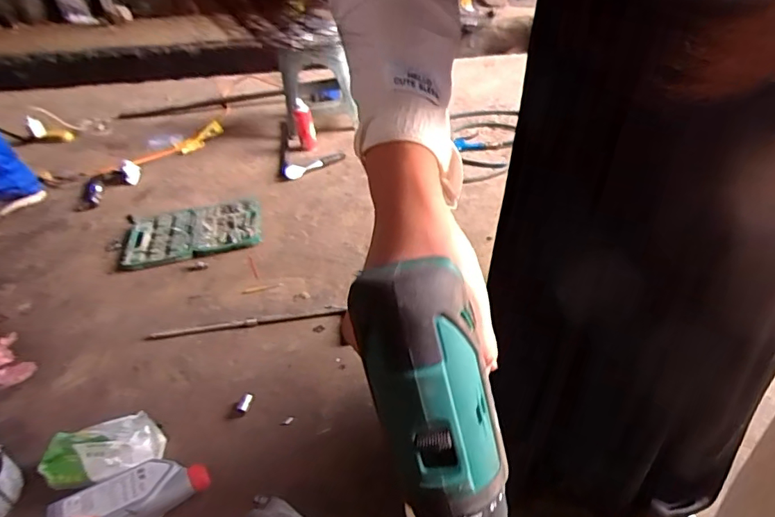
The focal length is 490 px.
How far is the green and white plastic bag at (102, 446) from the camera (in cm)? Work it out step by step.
Edge pixels: (37, 469), (165, 436)
Real span ~ 24.4 cm
Span in pixels = sqrt((165 - 37)**2 + (469 - 436)**2) = 132 px
Depth = focal length * real span / span in pixels = 490 * 24.4 / 132 = 90.6 cm
